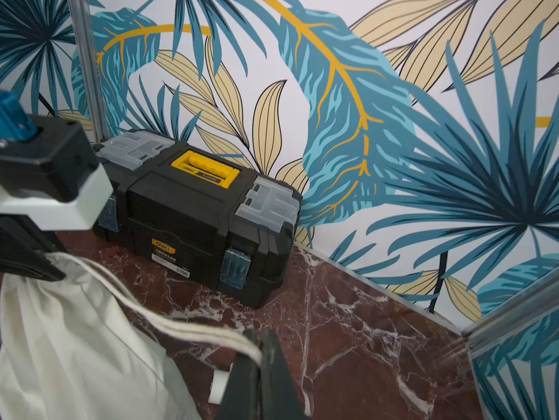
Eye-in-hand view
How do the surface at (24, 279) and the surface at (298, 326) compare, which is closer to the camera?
surface at (24, 279)
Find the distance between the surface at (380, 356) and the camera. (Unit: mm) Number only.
493
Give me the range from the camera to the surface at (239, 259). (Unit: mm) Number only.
386
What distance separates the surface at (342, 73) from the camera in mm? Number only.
468
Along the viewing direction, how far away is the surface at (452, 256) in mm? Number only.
563
